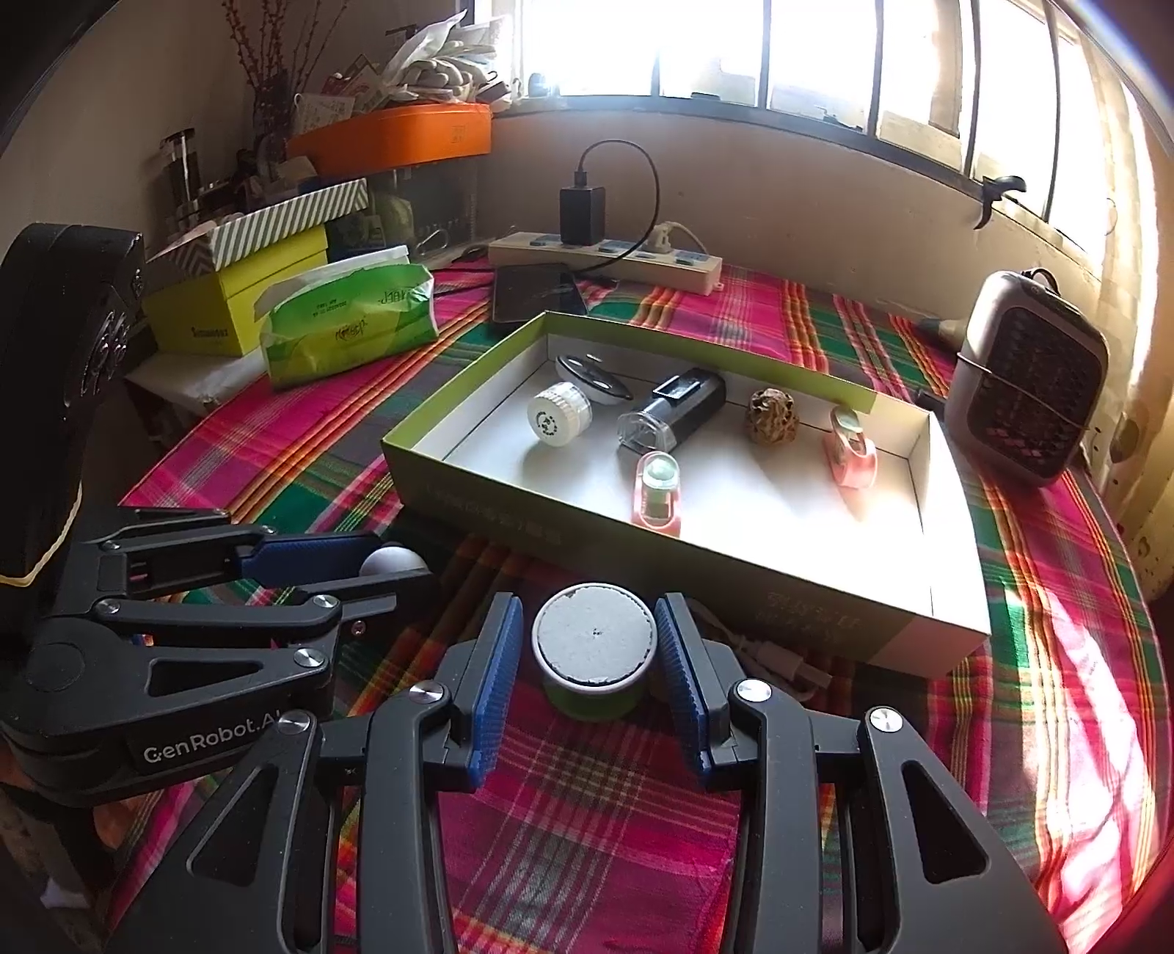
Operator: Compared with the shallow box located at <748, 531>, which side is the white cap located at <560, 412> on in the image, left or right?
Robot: left
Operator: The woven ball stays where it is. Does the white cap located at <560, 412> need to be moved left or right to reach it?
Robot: right
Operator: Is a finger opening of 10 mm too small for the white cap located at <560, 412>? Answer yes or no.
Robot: Yes
